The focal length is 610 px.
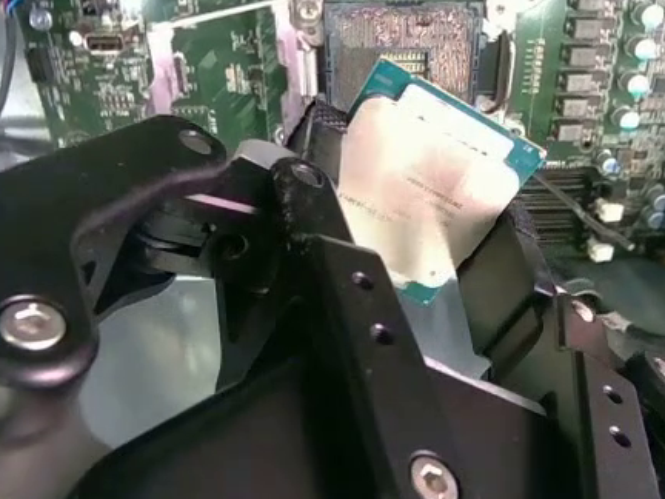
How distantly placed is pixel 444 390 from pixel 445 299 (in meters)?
0.186

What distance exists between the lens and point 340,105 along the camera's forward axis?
240 millimetres

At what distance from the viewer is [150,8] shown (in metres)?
0.228

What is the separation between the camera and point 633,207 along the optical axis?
0.268m

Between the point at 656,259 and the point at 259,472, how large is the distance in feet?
0.872

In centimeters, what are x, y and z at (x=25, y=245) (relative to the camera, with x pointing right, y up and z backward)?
(-3.6, 0.1, -7.4)

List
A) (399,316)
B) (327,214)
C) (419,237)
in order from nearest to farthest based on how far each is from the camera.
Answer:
(399,316), (327,214), (419,237)

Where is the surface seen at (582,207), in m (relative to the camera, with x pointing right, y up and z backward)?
(0.110, 0.019, -0.262)

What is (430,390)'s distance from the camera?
3.01 inches

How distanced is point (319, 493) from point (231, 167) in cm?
6.9

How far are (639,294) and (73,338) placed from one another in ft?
0.829

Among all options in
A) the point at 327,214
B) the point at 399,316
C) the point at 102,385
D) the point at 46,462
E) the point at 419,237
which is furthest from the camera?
the point at 102,385

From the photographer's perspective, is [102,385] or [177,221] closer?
[177,221]

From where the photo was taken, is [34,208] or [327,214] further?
[327,214]

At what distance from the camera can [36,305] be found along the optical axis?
0.068 m

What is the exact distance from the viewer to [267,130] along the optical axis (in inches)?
9.94

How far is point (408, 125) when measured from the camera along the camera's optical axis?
0.138 metres

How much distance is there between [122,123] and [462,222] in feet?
0.537

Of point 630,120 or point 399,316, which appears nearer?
point 399,316

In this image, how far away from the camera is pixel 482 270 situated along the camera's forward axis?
0.149 m

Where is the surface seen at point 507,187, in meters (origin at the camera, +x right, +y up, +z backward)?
(0.042, 0.015, -0.145)

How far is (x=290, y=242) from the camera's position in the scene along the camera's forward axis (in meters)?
0.097

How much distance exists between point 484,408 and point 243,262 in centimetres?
4.8
